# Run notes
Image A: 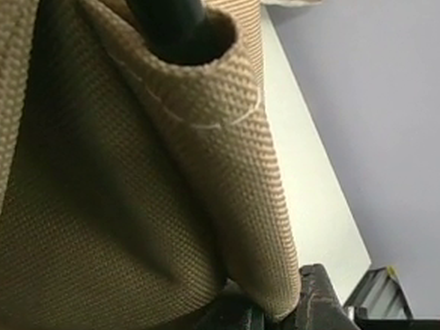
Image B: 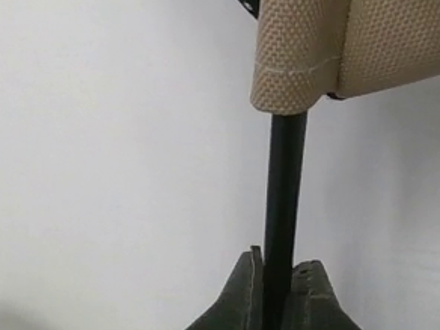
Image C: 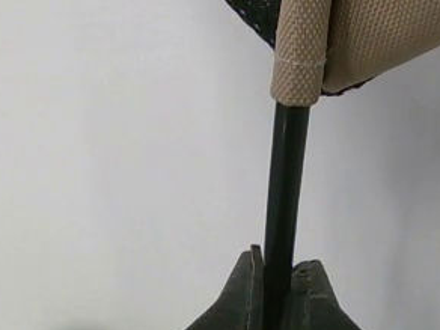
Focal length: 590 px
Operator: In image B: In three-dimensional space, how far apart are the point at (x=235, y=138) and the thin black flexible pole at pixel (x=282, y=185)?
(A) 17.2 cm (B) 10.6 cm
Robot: (B)
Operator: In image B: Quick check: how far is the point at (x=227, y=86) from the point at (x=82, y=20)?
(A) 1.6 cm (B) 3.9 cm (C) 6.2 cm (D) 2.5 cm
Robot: (C)
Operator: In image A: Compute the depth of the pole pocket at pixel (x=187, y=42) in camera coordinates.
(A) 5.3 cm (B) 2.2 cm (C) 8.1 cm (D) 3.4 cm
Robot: (C)
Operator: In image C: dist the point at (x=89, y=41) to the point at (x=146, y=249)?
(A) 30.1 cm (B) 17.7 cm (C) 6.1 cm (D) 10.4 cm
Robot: (D)
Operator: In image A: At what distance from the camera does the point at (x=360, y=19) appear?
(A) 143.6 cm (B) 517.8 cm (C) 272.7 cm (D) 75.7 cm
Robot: (D)
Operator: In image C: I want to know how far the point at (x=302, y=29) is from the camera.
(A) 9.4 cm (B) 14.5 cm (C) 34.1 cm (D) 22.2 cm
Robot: (A)
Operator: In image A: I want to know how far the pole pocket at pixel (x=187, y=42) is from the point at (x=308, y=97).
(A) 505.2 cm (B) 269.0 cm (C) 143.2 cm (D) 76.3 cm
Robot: (D)
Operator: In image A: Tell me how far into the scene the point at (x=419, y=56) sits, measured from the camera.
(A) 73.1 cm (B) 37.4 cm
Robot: (A)
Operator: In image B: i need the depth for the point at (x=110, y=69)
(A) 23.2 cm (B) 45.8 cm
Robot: (A)
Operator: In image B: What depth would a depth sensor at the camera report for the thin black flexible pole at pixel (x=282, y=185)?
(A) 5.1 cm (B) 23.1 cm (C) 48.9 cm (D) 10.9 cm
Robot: (D)
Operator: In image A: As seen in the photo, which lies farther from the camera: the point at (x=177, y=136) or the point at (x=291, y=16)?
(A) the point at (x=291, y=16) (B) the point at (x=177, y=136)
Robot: (A)
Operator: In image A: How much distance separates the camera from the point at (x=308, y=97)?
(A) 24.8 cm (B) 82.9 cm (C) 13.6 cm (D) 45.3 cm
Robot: (B)
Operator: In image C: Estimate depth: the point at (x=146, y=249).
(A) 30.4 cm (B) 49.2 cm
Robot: (A)
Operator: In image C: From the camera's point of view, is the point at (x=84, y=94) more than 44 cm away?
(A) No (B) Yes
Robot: (A)
